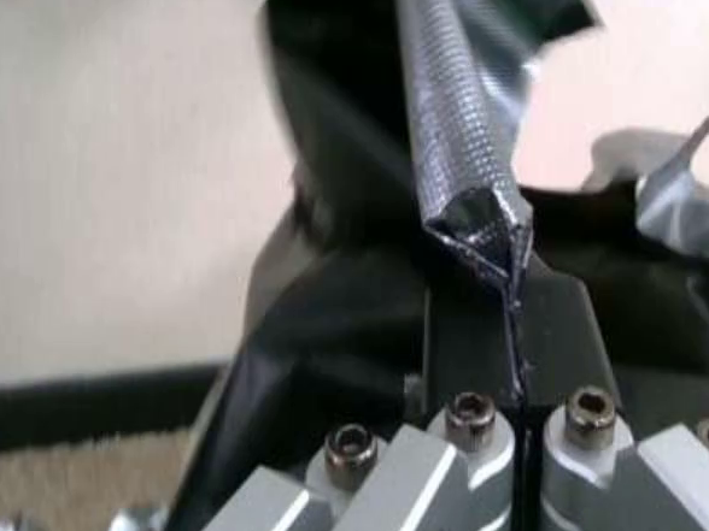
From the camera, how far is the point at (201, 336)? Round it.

52 cm

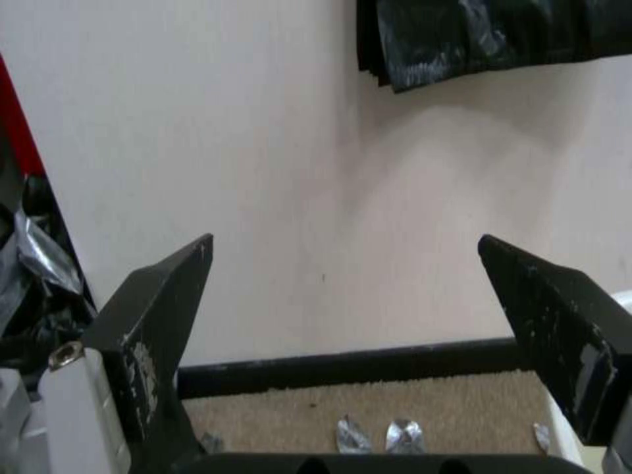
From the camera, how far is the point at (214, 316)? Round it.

51 cm

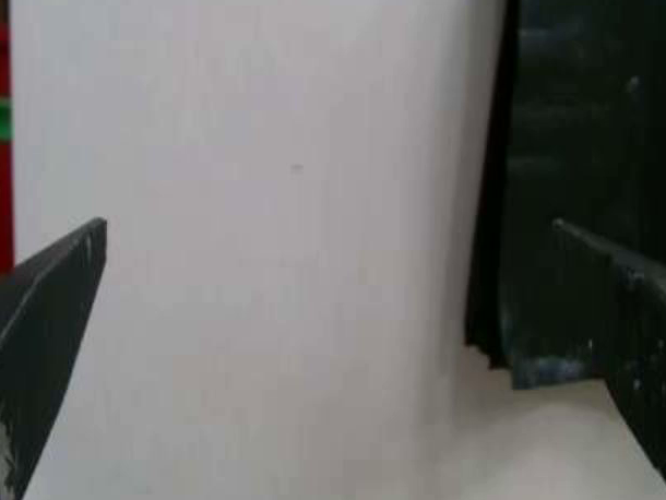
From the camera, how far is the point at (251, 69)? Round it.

46 cm

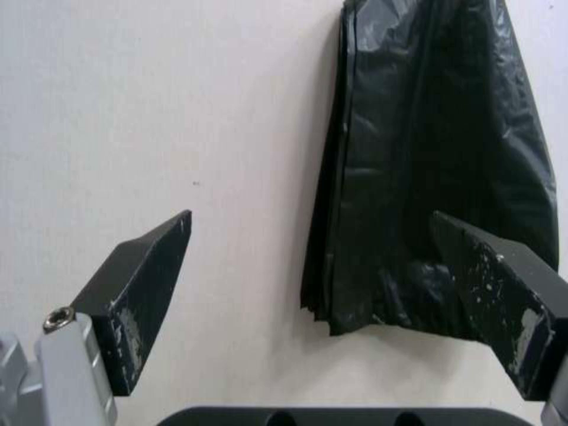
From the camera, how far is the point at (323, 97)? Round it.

37 cm

